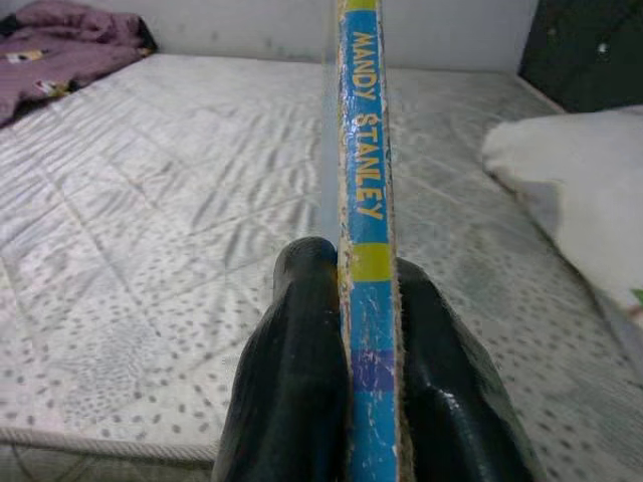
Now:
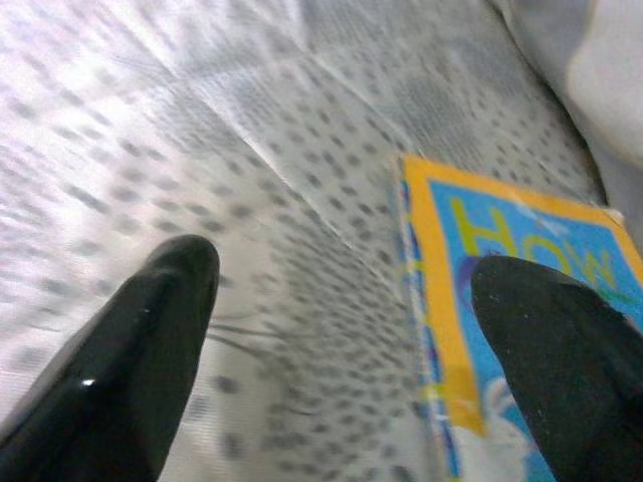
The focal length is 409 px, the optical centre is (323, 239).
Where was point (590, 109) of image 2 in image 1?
[574, 260]
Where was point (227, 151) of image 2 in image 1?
hidden
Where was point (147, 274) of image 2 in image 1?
on the gripper
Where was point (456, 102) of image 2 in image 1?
[491, 268]
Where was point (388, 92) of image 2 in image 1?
[449, 272]
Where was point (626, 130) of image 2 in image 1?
[593, 273]
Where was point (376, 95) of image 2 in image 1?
[442, 275]
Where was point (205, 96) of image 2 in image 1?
hidden
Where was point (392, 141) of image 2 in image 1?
[456, 301]
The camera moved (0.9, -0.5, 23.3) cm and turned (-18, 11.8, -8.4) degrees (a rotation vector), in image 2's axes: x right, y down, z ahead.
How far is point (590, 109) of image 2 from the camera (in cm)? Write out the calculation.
Match in image 1: (574, 260)
Lens distortion: small
Corrected for the turn = (574, 260) rotated by (18, -11.8, 8.4) degrees = (477, 162)
Disparity in x = 477 - 590 = -113 px
Pixels from centre = 477 - 323 = 154 px
Depth = (focal length × move right - pixels from centre × move ahead) / disparity = (409 × 0.9 - 154 × 23.3) / (-113) = (368.1 - 3588.2) / (-113) = -3220.1 / (-113) = 28.5 cm
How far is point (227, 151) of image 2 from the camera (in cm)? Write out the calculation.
Match in image 1: hidden, so can't triangulate
Estimated depth ≈ 19.8 cm
